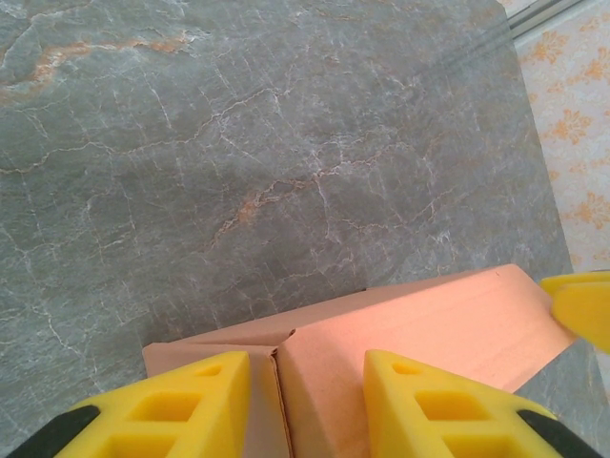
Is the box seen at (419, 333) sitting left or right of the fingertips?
right

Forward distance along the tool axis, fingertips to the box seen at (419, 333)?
about 2.3 cm

